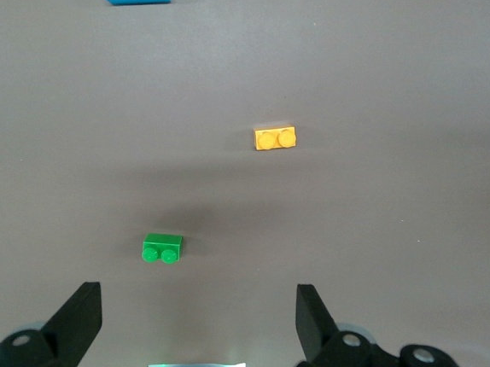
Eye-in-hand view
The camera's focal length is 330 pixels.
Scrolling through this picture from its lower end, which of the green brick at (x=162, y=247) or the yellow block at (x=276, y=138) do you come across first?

the green brick

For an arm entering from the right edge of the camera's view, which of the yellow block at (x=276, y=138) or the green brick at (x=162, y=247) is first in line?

the yellow block

